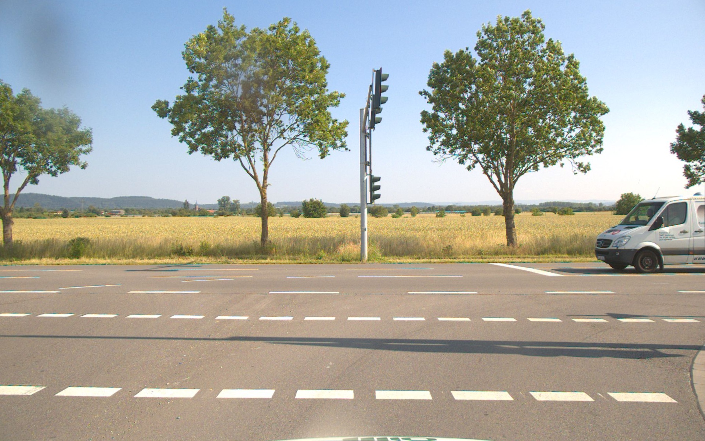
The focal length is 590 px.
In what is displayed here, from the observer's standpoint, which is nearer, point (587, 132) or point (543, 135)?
point (587, 132)

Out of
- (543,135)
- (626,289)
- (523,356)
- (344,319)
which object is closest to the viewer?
(523,356)

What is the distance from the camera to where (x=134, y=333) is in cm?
793

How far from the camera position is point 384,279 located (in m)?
15.9

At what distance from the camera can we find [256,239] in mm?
38371

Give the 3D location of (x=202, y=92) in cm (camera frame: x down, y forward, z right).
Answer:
(-608, 3043, -797)

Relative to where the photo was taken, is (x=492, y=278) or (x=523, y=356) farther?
(x=492, y=278)

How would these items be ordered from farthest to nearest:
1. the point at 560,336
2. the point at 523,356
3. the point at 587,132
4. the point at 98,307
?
the point at 587,132, the point at 98,307, the point at 560,336, the point at 523,356

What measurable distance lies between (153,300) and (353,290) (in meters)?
4.24

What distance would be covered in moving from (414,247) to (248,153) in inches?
438

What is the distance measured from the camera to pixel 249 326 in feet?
28.0

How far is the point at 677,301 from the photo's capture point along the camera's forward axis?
36.6ft

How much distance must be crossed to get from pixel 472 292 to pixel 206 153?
25603 mm

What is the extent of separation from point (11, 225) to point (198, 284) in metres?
24.4

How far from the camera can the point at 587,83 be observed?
105 ft

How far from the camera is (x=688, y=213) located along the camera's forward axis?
58.8 ft

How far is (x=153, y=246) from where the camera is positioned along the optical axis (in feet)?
109

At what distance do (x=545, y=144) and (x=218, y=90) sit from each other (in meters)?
18.7

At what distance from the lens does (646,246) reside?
18.1 meters

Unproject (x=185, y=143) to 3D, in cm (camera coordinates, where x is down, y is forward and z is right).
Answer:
(-409, 3485, -1014)

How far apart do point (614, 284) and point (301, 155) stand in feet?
68.8

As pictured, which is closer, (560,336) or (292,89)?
(560,336)

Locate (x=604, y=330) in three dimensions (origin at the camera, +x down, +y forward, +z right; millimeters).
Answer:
(1499, 8191, 3410)
